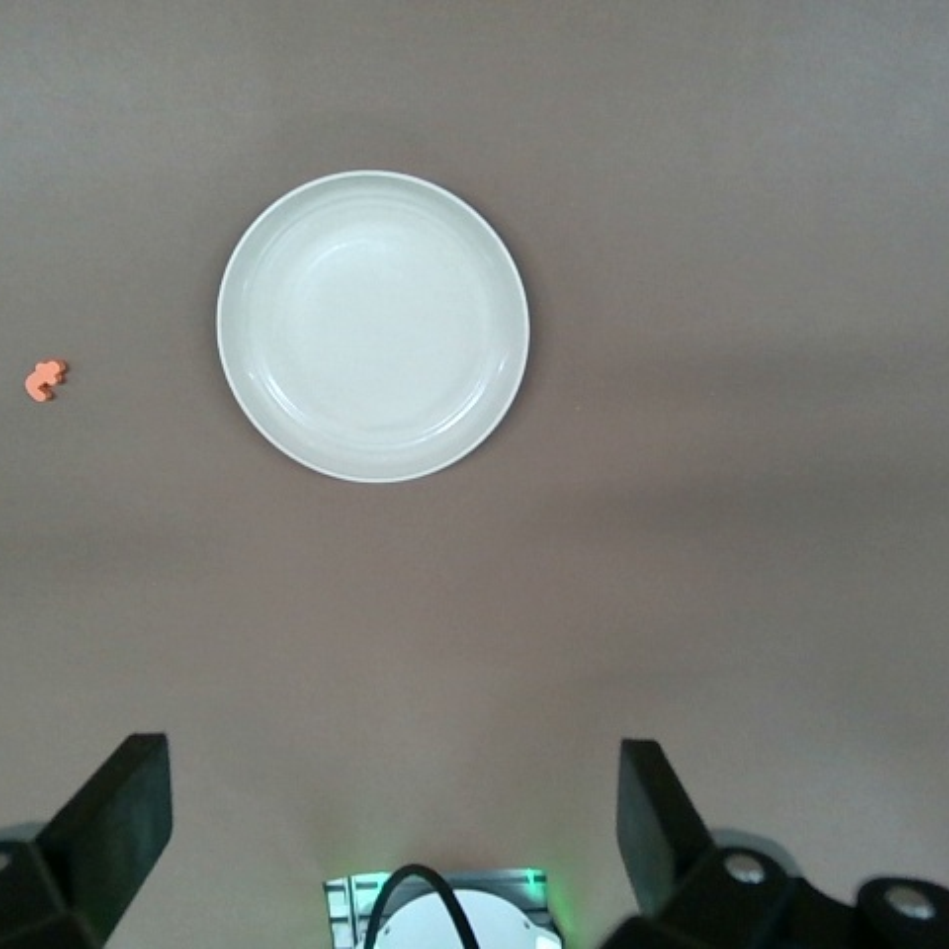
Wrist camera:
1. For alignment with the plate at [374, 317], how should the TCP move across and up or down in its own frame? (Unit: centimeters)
3.6 centimeters left and 12.5 centimeters up.
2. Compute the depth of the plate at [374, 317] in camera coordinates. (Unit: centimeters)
About 50.3 centimeters.
